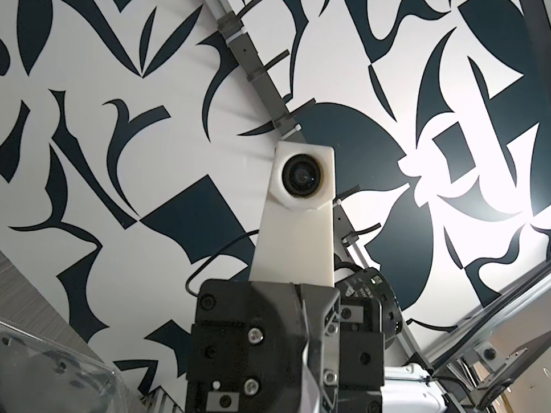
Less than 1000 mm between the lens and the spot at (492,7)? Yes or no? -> yes
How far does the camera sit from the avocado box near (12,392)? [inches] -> It's roughly 13.3 in from the lens.
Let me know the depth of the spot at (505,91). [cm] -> Somewhere near 71.1 cm.
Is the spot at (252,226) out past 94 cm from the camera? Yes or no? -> no
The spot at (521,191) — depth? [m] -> Depth: 0.744 m.
